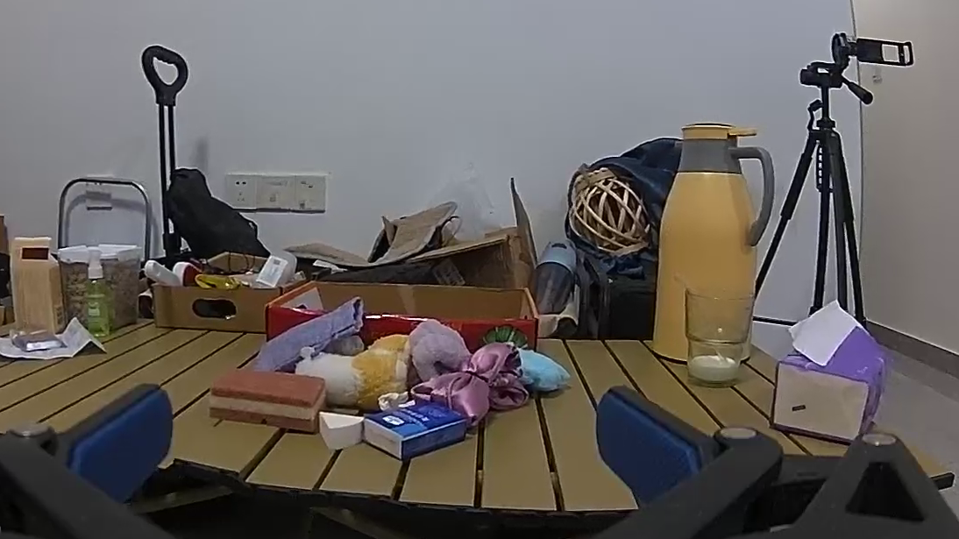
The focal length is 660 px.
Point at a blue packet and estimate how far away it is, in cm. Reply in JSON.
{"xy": [416, 429], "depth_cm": 52.7}
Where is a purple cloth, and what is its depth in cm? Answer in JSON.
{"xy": [311, 337], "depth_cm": 70.6}
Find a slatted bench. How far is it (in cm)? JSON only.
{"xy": [105, 377], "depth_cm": 71.6}
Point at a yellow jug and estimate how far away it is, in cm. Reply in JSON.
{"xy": [706, 263], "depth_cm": 76.0}
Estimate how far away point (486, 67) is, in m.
1.501
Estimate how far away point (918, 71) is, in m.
2.014
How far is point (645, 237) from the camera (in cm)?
128.8
